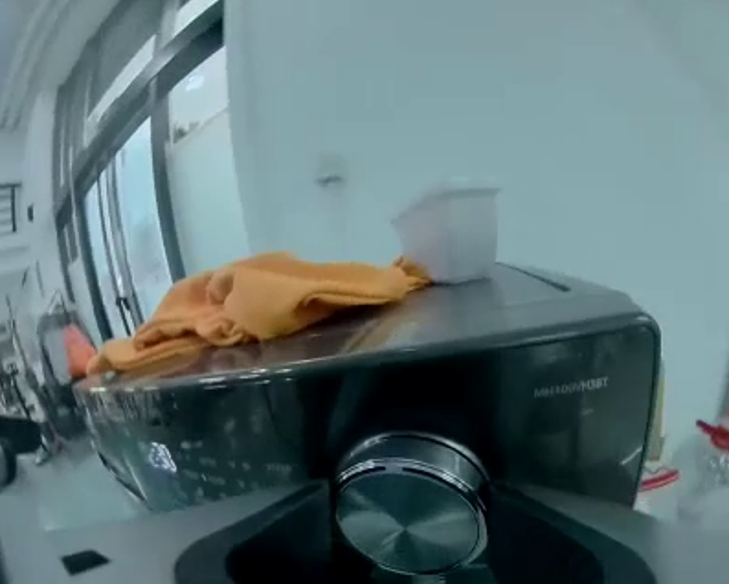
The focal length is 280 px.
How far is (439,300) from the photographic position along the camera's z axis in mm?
157

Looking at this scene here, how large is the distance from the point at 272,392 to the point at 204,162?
73.35 inches

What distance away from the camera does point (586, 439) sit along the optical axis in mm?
73

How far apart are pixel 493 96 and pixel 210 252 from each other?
5.229ft

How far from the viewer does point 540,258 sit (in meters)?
0.700

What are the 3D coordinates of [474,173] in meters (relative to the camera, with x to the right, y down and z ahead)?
(0.298, -0.344, 0.737)

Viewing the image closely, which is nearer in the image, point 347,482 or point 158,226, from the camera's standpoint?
point 347,482

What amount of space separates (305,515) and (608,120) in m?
1.015

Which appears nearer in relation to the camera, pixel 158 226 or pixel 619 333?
pixel 619 333

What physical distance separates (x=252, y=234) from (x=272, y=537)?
1124 mm

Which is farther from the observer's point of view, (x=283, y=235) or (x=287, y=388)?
(x=283, y=235)

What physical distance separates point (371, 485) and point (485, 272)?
0.246 meters

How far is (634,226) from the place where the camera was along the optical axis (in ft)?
1.893

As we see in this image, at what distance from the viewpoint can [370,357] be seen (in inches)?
3.88

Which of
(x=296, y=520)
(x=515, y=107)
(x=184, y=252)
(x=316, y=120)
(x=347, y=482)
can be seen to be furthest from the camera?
(x=184, y=252)

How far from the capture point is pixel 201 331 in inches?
8.08

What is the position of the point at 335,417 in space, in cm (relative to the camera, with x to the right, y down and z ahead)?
(-1.3, 4.9, 10.2)

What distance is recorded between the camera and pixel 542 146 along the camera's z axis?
0.651m

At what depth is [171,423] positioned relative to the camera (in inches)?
5.55

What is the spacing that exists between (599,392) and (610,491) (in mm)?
53

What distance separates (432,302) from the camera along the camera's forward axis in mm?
155

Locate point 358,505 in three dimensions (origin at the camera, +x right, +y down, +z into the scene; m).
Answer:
(-0.004, 0.075, 0.081)

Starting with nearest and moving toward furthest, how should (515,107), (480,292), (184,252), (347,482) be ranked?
(347,482)
(480,292)
(515,107)
(184,252)
